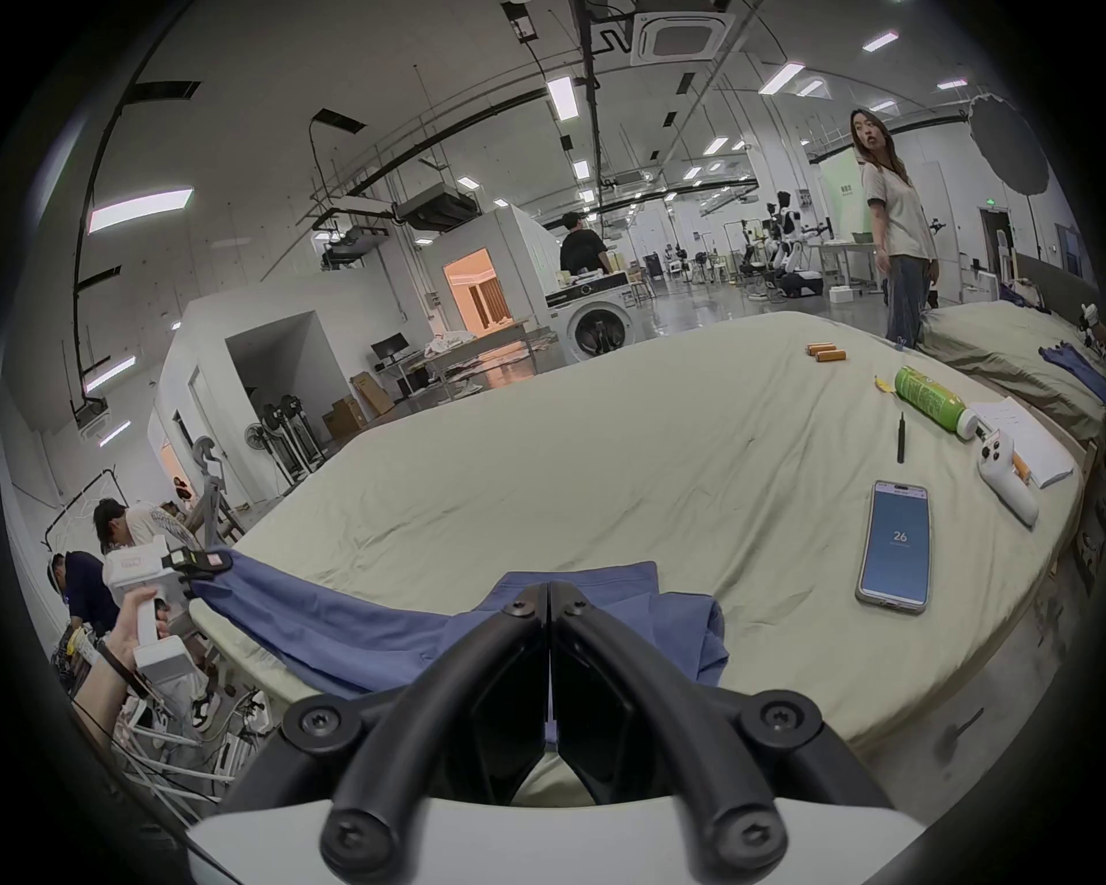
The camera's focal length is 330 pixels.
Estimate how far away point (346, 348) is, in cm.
515.1
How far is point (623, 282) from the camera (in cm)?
200.0
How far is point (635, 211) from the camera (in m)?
6.973
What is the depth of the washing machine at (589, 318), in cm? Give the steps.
True size ≈ 57.5 cm
Edges: (554, 331), (632, 303)
Size in the image = √((632 - 554)² + (331 - 303)²) = 83 px
Distance from the camera = focal length · true size / size in the image = 330 · 57.5 / 83 = 228.6 cm
